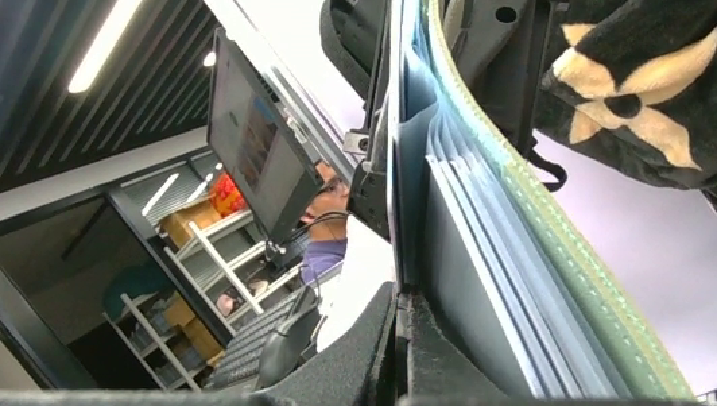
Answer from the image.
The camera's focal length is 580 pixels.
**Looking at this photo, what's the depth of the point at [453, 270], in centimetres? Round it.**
11 cm.

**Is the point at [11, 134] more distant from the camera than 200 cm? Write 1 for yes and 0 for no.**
1

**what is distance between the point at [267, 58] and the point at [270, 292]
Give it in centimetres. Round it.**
381 cm.

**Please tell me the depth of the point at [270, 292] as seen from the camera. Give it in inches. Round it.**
175 in.

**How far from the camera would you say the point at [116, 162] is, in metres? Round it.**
4.64 m.

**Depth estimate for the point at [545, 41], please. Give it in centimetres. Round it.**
23 cm.

